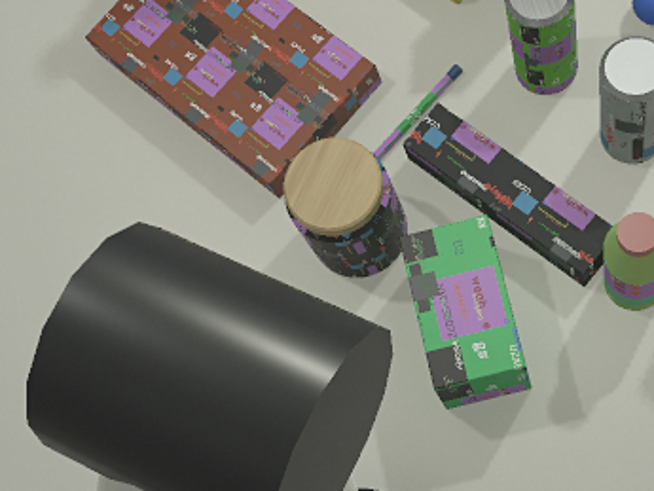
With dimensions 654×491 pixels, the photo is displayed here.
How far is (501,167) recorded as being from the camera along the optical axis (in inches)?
41.56

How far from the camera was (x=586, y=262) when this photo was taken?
1.017m

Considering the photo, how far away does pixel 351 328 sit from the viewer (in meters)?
0.523

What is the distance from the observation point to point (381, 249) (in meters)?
1.041

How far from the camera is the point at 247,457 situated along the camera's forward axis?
0.498 m

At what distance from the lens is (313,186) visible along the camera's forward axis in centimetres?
99.1

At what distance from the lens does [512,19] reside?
39.20 inches

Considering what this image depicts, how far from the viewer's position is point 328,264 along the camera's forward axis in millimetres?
1068

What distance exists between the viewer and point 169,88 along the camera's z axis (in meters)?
1.139
